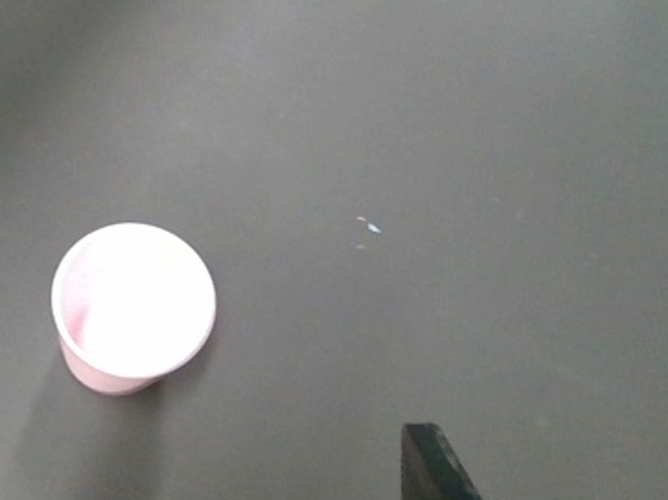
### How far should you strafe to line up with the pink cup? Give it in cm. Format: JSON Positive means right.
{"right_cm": -5.6}

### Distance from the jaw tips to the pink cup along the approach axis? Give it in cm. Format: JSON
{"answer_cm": 22.8}

